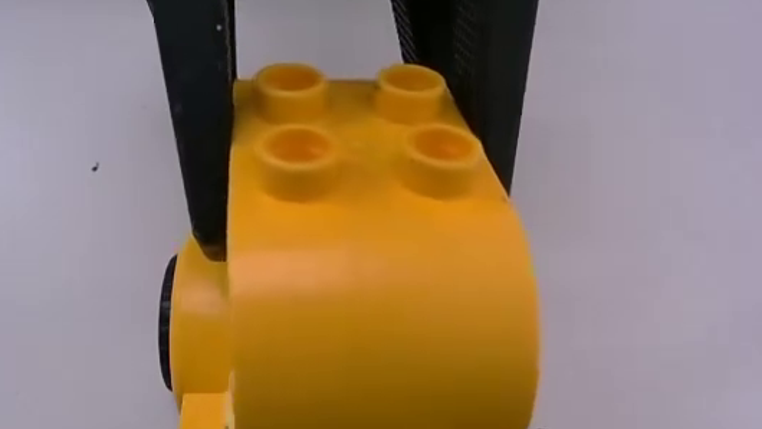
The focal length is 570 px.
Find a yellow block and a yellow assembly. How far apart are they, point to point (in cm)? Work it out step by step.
Yellow block: at (384, 295), depth ~ 5.8 cm
Yellow assembly: at (355, 357), depth ~ 5.7 cm
Offset across the image ~ 0.7 cm
Depth offset = 5.8 - 5.7 = 0.1 cm
Straight-line distance = sqrt(offset across the image**2 + depth offset**2) = sqrt(0.7**2 + 0.1**2) = 0.7 cm
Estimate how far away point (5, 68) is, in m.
0.186
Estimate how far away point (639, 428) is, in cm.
11.4
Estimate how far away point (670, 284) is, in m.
0.140
